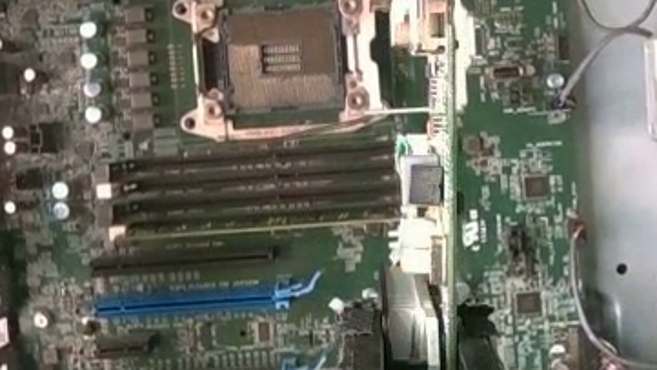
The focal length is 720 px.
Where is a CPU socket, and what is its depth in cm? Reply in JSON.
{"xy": [283, 68], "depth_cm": 35.2}
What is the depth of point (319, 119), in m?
0.35
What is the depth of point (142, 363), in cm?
35.8
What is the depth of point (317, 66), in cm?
35.2
